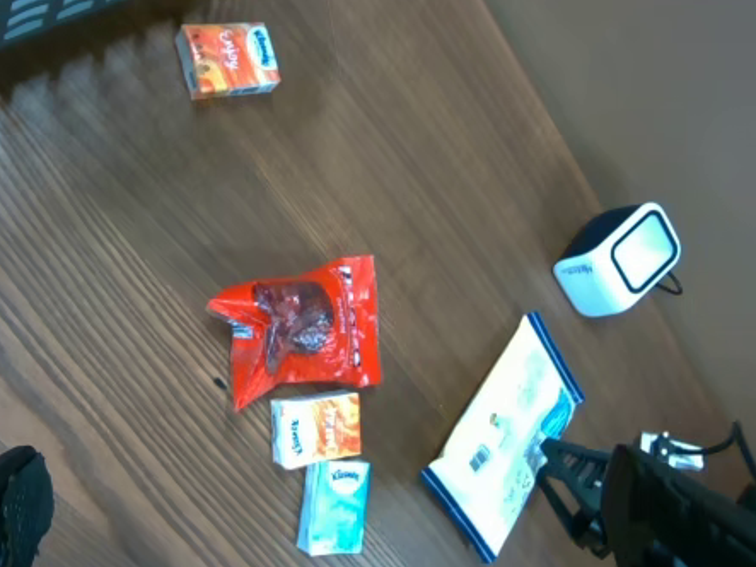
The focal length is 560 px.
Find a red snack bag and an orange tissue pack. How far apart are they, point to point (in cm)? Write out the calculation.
Red snack bag: at (304, 318), depth ≈ 42.6 cm
Orange tissue pack: at (226, 50), depth ≈ 43.6 cm
Gap in the image plane ≈ 22.0 cm
Depth gap = 43.6 - 42.6 = 1.0 cm
Distance = sqrt(gap in the image plane^2 + depth gap^2) = sqrt(22.0^2 + 1.0^2) = 22.0 cm
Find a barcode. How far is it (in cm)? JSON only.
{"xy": [480, 458], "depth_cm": 56.1}
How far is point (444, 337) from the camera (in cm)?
56.0
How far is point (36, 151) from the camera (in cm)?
38.4
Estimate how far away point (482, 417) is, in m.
0.572
